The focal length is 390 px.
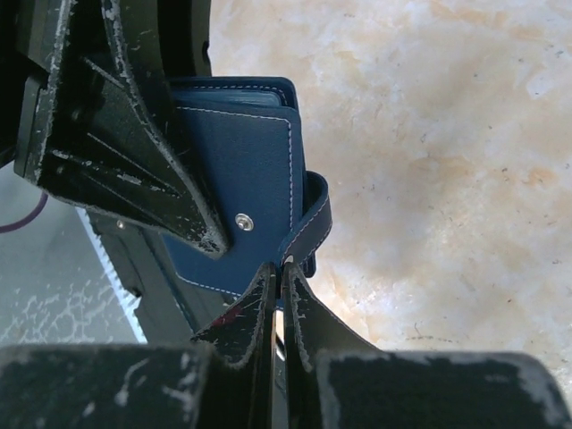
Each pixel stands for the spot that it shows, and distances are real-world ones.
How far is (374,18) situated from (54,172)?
240 millimetres

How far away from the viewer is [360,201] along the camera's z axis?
27.7 cm

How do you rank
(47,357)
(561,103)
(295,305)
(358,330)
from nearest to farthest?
1. (47,357)
2. (295,305)
3. (561,103)
4. (358,330)

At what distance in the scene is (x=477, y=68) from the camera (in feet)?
0.803

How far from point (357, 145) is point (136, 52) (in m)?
0.195

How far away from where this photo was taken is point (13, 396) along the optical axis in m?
0.031

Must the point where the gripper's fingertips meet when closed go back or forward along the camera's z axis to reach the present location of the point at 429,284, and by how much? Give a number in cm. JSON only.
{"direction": "forward", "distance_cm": 10.1}

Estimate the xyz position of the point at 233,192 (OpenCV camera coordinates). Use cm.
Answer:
(-2.0, -0.9, 15.2)

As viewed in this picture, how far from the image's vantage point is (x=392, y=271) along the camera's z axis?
0.262 metres

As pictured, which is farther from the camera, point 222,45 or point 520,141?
point 222,45

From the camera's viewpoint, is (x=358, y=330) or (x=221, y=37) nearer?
(x=358, y=330)

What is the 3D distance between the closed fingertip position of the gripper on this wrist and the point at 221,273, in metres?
0.048

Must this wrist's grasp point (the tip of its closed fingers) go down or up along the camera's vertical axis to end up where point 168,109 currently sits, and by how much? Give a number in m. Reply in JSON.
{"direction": "up", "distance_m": 0.057}

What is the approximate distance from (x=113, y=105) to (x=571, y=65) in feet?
0.807

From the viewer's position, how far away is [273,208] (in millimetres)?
150

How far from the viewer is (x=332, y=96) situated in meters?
0.293

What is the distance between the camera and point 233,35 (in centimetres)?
34.5

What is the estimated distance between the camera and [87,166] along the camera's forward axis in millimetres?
142

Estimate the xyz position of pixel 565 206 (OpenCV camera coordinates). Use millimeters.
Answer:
(160, -5, 217)

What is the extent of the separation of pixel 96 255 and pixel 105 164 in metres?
0.300

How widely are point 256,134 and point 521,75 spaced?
7.56 inches

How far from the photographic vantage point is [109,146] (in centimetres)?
14.3

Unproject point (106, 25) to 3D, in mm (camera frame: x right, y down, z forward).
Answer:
(-47, -49, 101)

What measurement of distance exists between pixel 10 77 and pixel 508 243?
0.828 ft

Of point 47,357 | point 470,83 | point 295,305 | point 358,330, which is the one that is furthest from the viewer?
point 358,330

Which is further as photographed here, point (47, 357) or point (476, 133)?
point (476, 133)

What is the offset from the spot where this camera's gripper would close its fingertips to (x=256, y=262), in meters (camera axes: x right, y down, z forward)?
(-0.011, 0.000, 0.022)
